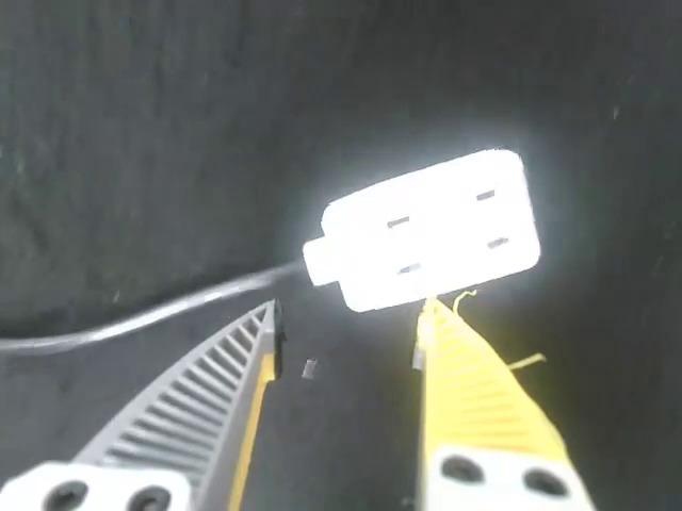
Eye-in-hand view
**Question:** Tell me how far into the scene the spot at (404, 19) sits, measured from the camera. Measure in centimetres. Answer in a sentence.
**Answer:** From the viewpoint of this photo, the spot at (404, 19) is 13.9 cm away.

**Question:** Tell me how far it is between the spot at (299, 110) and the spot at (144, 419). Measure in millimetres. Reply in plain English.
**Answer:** Straight-line distance, the spot at (299, 110) to the spot at (144, 419): 95 mm.

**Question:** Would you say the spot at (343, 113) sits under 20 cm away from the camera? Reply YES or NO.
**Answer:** YES

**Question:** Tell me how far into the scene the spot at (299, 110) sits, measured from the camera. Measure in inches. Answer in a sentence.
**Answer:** The depth of the spot at (299, 110) is 5.7 in.

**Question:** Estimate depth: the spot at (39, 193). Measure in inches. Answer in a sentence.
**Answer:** Measured from the camera, the spot at (39, 193) is 6.0 in away.

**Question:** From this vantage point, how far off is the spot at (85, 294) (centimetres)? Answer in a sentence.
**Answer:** The spot at (85, 294) lies at roughly 15.5 cm from the camera.

